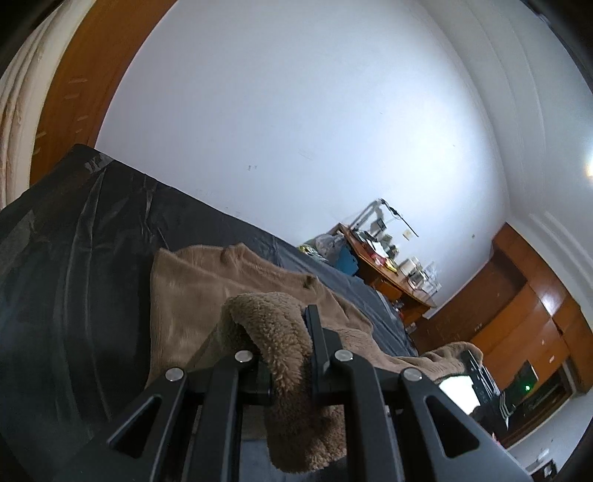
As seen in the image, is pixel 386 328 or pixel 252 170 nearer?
pixel 386 328

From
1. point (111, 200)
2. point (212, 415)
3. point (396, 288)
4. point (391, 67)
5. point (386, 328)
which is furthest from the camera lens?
point (396, 288)

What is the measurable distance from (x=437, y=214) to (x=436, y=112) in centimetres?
109.4

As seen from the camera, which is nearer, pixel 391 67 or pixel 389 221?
pixel 391 67

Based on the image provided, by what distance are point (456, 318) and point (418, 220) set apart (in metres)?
2.049

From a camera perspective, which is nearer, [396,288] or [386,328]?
[386,328]

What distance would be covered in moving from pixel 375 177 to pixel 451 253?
176.4cm

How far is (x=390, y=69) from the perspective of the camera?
1159 mm

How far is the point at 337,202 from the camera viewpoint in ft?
5.892

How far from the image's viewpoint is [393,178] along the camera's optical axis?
1734 millimetres

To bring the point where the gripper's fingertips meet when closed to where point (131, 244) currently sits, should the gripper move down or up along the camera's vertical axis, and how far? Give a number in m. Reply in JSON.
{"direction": "up", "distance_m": 0.042}

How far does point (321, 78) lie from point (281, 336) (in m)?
1.610

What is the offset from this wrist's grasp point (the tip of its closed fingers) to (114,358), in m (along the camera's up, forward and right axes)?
(-0.081, 0.030, -0.191)

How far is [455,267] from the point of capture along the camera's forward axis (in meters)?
2.749

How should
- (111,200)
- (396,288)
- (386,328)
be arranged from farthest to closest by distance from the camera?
(396,288), (386,328), (111,200)

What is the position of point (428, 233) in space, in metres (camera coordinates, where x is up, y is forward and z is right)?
(0.171, 2.205, 1.487)

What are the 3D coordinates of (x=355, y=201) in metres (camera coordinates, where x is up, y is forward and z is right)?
(0.395, 1.821, 0.503)

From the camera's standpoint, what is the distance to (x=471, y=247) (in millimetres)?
2566

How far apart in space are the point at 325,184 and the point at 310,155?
0.268 metres

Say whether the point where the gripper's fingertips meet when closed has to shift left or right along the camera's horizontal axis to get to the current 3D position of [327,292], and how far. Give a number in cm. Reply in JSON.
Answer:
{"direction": "right", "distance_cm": 7.8}

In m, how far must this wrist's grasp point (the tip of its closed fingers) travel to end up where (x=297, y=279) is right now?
0.367

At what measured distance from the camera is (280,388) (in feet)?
0.230

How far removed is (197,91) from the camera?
3.582 ft

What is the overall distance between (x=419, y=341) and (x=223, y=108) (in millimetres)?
3538

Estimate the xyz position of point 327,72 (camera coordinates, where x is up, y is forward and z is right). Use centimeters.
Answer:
(117.1, 115.8, 21.8)

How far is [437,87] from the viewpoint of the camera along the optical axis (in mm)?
1250

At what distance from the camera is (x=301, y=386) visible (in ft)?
0.235
